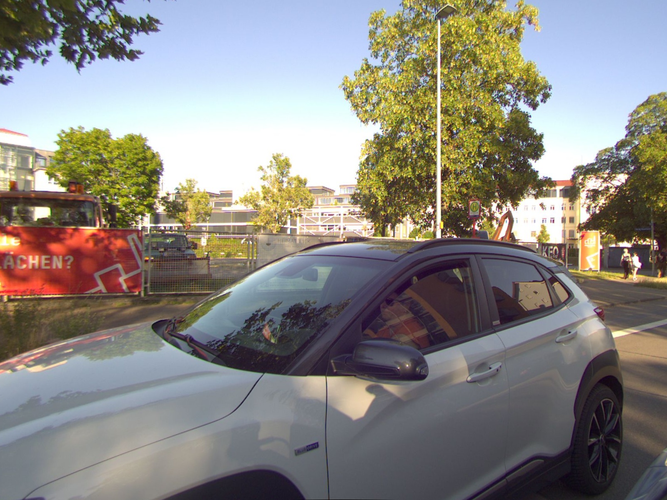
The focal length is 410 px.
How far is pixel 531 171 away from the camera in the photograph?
16.2m

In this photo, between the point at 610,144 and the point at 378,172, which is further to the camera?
the point at 610,144

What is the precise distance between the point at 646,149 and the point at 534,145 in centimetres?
942

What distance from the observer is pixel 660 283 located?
18.2 m

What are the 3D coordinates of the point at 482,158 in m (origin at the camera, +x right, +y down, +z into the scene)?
(5.59, -3.30, 15.28)

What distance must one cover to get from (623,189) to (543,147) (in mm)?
30510

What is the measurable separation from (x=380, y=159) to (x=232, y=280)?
601 inches

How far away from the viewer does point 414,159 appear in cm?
1645

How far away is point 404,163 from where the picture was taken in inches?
639

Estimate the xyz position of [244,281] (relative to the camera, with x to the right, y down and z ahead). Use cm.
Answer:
(-54, 18, 252)

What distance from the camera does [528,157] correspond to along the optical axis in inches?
654

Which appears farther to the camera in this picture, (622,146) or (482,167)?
(622,146)

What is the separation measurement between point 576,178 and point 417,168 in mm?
31053

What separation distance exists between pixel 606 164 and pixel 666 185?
1855cm

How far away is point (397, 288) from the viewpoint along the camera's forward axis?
3.66m

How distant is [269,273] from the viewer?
254cm

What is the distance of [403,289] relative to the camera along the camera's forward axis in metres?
3.72

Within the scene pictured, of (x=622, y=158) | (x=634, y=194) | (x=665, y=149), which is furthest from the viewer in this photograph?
(x=634, y=194)

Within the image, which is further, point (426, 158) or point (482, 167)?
point (482, 167)

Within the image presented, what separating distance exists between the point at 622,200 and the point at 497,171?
27147mm

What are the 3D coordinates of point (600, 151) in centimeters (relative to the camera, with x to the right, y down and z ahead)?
(2533, -895, 3844)

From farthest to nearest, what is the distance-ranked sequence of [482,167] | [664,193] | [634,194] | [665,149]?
[634,194], [664,193], [665,149], [482,167]

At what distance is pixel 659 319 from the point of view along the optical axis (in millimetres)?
9474
